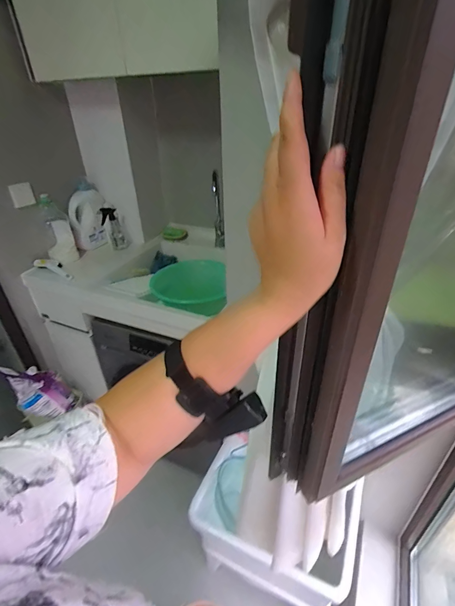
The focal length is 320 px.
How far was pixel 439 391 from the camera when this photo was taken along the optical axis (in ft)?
1.843

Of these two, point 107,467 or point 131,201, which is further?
point 131,201

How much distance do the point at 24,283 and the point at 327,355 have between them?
4.353 ft

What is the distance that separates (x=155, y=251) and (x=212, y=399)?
48.93 inches

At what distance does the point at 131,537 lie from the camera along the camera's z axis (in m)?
1.357

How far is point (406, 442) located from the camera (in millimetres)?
493

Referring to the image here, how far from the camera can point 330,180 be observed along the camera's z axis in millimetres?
244

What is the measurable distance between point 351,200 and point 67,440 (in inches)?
12.29

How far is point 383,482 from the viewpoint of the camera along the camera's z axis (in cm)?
126.8

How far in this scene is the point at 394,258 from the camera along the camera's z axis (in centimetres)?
26.3

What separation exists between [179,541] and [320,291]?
5.007 ft

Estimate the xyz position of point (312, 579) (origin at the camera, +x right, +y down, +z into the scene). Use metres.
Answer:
(0.237, 0.771, 0.903)

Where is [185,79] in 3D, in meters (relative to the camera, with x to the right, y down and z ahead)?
(-0.126, -0.676, 0.980)

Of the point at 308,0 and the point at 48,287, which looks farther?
the point at 48,287

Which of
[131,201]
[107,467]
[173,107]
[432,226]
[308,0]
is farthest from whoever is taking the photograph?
[131,201]

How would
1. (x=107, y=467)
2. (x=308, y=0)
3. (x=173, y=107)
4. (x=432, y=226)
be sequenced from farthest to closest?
(x=173, y=107), (x=432, y=226), (x=107, y=467), (x=308, y=0)

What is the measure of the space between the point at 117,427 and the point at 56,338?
126.2cm

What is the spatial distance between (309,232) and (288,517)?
0.619 m

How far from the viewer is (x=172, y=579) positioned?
1.318m

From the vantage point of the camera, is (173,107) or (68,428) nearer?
(68,428)

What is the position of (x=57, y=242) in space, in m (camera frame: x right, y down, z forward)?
(-0.685, -0.243, 1.308)

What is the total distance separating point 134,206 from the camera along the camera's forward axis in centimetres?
141.8

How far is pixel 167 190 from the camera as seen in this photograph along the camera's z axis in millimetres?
1437
